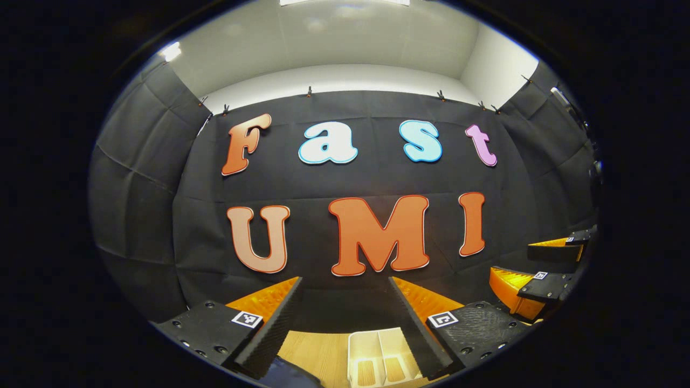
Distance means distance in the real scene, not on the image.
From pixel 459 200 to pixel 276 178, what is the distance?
0.803 metres

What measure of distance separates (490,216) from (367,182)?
64.8 cm

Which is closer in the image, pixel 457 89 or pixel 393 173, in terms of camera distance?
pixel 393 173

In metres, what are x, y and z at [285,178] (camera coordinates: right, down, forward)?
(-0.245, -0.085, 0.688)

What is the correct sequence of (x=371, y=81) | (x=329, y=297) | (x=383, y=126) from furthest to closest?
(x=371, y=81)
(x=383, y=126)
(x=329, y=297)

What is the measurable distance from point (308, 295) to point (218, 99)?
78.39 inches

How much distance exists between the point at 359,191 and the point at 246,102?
1.175 meters

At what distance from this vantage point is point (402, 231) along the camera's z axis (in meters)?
0.622

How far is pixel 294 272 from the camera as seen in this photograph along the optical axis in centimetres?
60.0

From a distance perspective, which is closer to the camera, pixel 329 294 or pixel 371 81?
pixel 329 294

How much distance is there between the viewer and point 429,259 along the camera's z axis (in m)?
0.592

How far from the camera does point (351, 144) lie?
719 millimetres

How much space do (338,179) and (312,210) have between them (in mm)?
172

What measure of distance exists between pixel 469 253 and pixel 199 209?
4.271ft

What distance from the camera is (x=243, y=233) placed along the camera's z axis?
643 millimetres

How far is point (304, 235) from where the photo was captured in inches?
24.92

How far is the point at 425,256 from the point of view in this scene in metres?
0.594

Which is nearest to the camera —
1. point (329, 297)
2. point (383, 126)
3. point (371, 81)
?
point (329, 297)

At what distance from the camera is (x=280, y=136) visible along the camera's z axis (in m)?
0.751

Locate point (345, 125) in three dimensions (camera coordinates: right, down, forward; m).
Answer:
(0.003, -0.374, 0.743)

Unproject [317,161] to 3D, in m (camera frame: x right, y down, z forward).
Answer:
(-0.111, -0.165, 0.695)

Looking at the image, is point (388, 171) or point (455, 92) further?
point (455, 92)

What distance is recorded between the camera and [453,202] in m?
0.643
